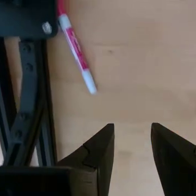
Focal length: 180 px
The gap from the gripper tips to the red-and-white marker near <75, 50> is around 5 inches.
